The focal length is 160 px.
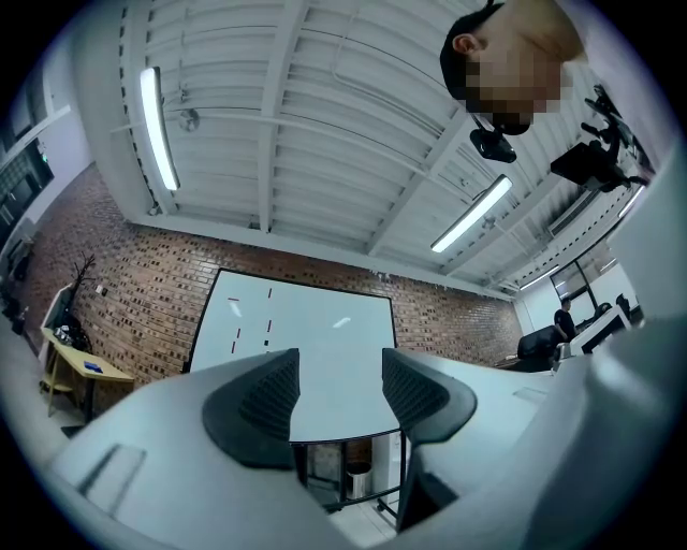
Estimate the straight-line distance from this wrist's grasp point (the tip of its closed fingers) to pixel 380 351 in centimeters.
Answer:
98.8

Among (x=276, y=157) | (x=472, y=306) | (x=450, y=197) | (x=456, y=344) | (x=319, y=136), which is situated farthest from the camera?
(x=472, y=306)

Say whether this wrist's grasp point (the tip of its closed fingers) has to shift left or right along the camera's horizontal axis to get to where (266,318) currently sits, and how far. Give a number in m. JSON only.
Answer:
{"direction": "left", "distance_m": 0.437}

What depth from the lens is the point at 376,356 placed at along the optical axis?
0.940m

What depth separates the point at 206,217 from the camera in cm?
189.1

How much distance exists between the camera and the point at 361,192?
1.787 metres

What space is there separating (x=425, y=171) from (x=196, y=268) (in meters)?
2.641

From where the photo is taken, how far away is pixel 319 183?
5.502ft

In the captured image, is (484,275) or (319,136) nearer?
(319,136)

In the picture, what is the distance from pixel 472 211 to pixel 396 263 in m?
1.372

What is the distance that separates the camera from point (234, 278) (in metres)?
0.879

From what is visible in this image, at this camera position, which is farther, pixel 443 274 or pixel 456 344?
pixel 443 274

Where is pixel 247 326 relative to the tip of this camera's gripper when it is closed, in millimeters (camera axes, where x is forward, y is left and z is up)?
(671, 528, -232)

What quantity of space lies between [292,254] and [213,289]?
4.030 ft

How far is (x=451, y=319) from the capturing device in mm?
2370

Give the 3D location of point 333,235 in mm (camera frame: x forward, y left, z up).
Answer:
(2390, 153, 566)

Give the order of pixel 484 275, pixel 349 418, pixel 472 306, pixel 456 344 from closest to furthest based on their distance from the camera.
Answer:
pixel 349 418 < pixel 456 344 < pixel 472 306 < pixel 484 275

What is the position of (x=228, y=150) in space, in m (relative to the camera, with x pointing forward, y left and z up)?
(1.228, 1.197, 1.273)

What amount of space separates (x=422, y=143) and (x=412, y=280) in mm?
1918

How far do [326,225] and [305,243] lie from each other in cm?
39.5

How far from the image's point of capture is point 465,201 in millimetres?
1539

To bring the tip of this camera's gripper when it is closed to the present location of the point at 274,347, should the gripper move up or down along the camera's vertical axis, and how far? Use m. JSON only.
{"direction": "down", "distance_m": 0.341}

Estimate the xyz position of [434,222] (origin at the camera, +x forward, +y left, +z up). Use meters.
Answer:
(2.122, -1.318, 0.736)

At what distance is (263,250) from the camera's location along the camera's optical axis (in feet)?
6.098

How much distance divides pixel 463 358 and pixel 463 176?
2.581m

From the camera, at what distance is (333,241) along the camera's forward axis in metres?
2.487

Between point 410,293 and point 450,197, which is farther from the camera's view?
point 410,293
